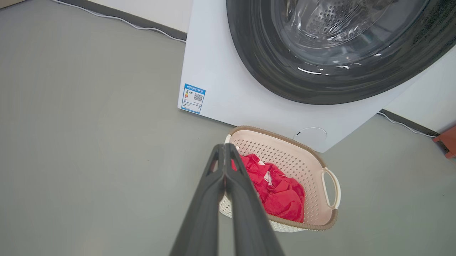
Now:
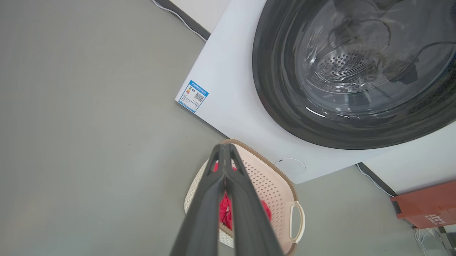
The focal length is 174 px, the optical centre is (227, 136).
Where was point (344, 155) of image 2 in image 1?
[362, 107]
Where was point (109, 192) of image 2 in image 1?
[143, 208]
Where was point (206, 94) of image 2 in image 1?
[203, 92]
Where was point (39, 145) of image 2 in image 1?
[70, 184]
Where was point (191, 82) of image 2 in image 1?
[186, 86]
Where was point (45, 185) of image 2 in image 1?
[85, 216]
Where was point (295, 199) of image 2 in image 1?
[324, 166]
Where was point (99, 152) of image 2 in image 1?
[123, 174]
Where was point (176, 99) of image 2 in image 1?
[179, 106]
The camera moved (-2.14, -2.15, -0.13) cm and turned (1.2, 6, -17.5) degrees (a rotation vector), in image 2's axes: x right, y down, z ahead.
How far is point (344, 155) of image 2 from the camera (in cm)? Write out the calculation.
Same point in image 1: (362, 107)
Lens distortion: small
Corrected for the turn = (362, 107) rotated by (-1.2, -6, 17.5) degrees = (337, 149)
Disparity in x = 337 - 344 = -7 px, too small to triangulate
Depth by eye ≈ 58.4 cm
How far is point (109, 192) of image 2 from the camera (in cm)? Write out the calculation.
Same point in image 1: (143, 208)
Lens distortion: small
Corrected for the turn = (143, 208) rotated by (-1.2, -6, 17.5) degrees = (99, 183)
Disparity in x = 99 - 109 = -10 px
Pixels from centre = 99 - 227 = -128 px
Depth = (focal length × move right - pixels from centre × move ahead) / disparity = (174 × (-2.14) - (-128) × (-0.13)) / (-10) = (-372.36 - 16.64) / (-10) = -389 / (-10) = 38.9 cm
